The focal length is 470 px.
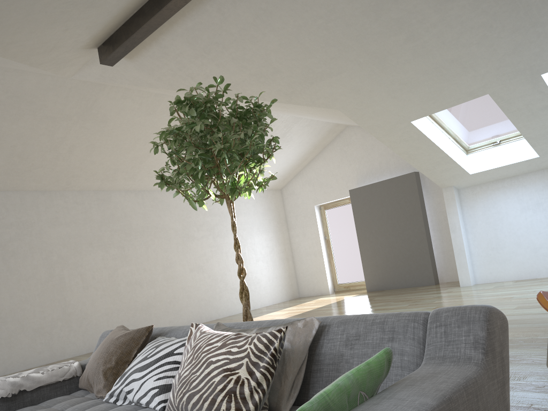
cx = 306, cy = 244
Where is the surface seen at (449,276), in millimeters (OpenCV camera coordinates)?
(2804, 628, 9317)

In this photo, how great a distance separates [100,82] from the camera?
20.2 feet

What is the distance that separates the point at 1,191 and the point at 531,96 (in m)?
7.64

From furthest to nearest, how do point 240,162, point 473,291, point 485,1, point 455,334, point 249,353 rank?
1. point 473,291
2. point 485,1
3. point 240,162
4. point 249,353
5. point 455,334

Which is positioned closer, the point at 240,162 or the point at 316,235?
the point at 240,162

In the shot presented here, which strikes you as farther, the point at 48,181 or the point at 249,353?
the point at 48,181

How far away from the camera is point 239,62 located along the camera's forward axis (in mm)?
5458

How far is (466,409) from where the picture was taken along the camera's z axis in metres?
1.19

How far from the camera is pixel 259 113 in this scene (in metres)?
2.73

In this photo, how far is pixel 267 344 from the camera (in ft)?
5.21

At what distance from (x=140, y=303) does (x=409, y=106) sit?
19.3 ft

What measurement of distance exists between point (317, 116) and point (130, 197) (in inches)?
150

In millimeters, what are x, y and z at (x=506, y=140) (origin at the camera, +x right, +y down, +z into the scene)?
(3028, -1584, 7204)

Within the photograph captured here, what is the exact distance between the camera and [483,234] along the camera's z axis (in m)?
7.97

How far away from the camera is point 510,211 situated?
7.64 metres

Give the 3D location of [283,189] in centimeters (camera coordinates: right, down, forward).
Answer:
(-58, -141, 1200)

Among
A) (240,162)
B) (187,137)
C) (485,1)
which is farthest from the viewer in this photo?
(485,1)

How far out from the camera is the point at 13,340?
717 centimetres

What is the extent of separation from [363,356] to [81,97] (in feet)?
20.4

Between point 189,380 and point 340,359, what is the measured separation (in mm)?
537

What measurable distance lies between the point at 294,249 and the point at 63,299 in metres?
5.60

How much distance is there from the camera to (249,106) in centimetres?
276

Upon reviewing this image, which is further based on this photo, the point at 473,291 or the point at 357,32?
the point at 473,291
